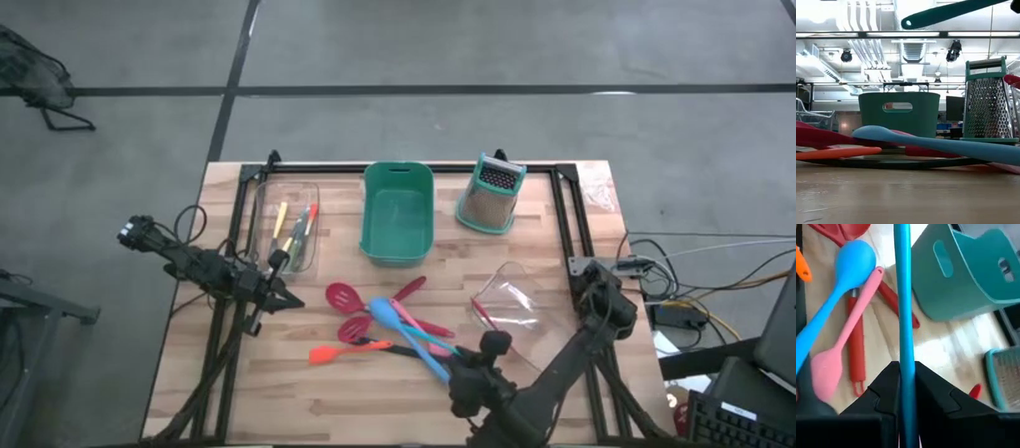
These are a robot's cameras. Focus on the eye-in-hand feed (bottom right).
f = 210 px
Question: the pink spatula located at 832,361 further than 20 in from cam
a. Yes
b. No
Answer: b.

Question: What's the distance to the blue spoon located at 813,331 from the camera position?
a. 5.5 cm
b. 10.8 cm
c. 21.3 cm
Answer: c.

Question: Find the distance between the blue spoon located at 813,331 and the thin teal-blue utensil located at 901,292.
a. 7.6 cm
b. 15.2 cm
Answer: b.

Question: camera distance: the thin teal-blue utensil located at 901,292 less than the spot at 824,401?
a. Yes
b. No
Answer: a.

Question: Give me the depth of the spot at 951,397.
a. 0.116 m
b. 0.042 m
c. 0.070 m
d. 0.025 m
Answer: c.

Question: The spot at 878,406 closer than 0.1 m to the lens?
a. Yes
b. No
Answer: a.

